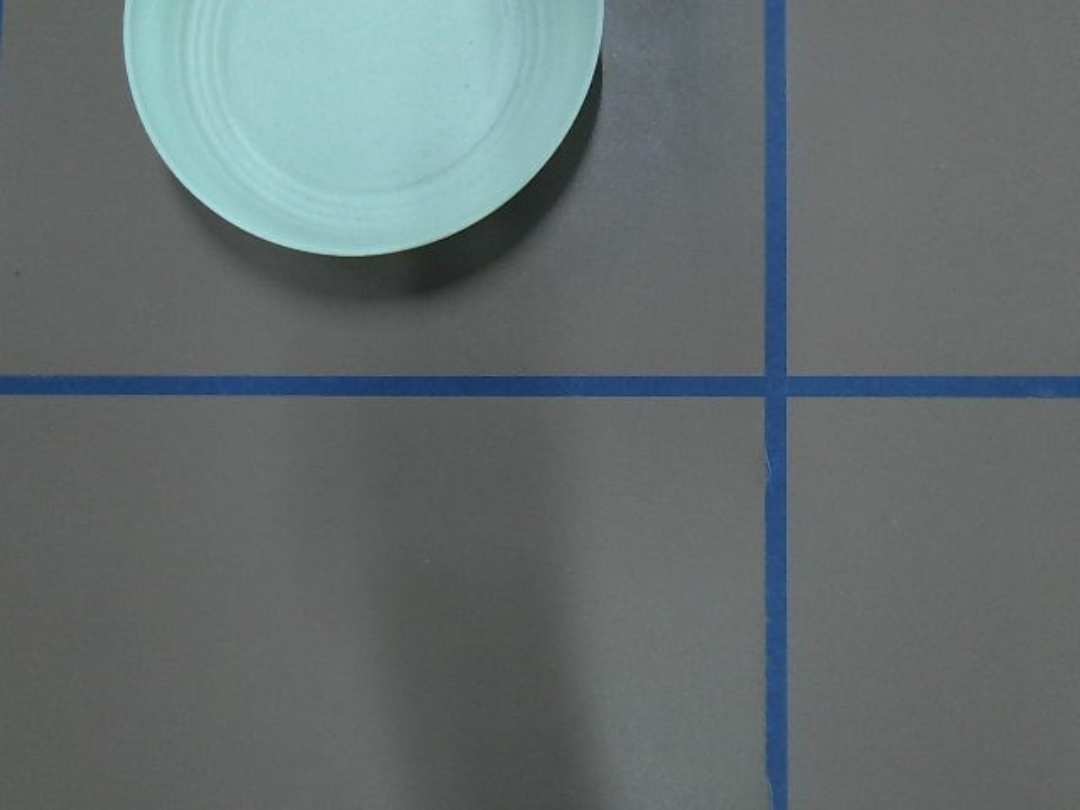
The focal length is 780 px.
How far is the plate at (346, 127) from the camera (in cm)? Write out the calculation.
Physical span ≈ 20.2 cm
Edge pixels: (145, 128), (567, 128)
Apparent span = 567 - 145 = 422 px
Distance from the camera = focal length × physical span / apparent span = 780 × 20.2 / 422 = 37.3 cm
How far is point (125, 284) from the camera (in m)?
0.40
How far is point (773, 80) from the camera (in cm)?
38.0
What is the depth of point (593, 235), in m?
0.39
